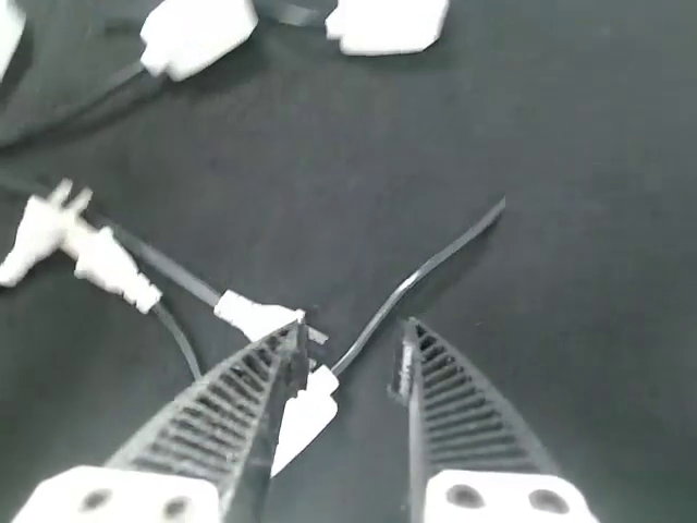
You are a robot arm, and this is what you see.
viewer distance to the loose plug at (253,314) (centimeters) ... 23
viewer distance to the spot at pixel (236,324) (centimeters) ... 23
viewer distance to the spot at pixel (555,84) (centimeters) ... 27
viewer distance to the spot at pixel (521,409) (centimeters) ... 23
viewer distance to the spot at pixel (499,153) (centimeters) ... 26
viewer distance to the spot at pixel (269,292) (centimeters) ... 24
